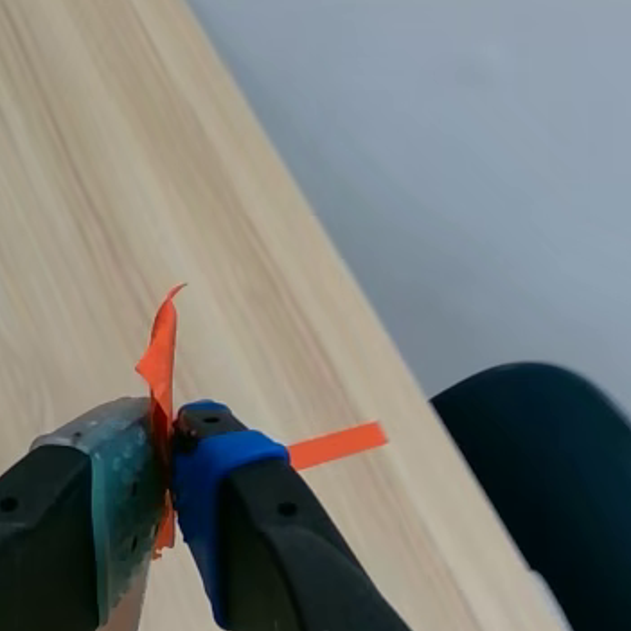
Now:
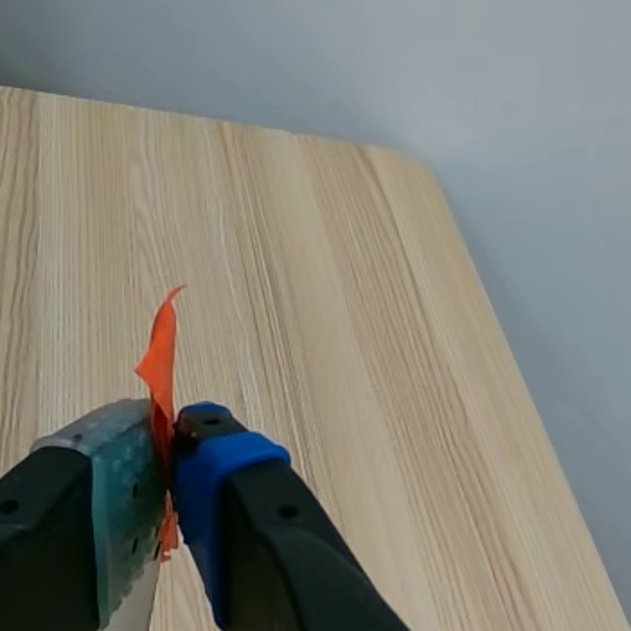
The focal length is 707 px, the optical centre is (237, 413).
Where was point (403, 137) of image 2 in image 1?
out of view
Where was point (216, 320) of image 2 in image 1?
out of view
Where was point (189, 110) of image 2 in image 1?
out of view
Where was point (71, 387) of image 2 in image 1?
out of view
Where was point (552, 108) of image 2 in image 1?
out of view
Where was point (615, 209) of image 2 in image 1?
out of view
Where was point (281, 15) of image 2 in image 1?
out of view
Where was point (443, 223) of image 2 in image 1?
out of view
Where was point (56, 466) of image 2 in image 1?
on the gripper
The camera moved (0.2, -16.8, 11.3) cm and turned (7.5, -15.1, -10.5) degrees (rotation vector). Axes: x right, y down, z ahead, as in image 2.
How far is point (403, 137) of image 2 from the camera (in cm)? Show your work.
Same point in image 1: out of view, so can't triangulate
Depth by eye ≈ 71.9 cm
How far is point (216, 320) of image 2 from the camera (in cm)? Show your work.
Same point in image 1: out of view, so can't triangulate
Depth by eye ≈ 53.1 cm
